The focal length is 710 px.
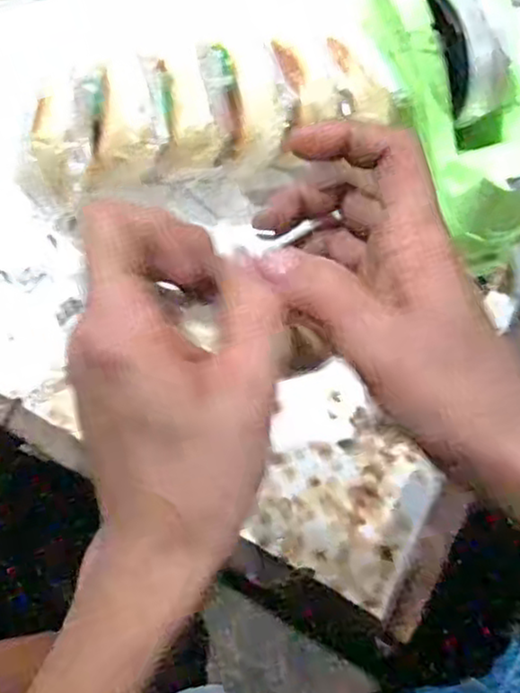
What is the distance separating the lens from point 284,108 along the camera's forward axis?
0.420 meters

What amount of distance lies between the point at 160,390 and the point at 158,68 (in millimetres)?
269

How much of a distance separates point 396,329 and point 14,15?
410mm

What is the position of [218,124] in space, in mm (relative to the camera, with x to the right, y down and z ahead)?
(-25, -137, 423)

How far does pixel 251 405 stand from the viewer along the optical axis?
239 millimetres

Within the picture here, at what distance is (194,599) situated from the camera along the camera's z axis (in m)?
0.230

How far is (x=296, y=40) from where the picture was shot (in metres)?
0.427

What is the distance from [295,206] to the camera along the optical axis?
1.002 feet

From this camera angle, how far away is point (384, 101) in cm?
42.6

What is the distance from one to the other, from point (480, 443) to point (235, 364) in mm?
85

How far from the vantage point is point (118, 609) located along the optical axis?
0.788 feet

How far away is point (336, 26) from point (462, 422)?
0.922ft

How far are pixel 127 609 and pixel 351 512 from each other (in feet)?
0.820

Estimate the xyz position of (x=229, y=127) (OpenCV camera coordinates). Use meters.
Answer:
(-0.019, -0.136, 0.426)

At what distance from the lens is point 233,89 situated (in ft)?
1.388

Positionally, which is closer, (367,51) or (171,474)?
(171,474)

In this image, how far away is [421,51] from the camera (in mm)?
413

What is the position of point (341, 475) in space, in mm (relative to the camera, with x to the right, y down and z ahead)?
(49, 78, 470)
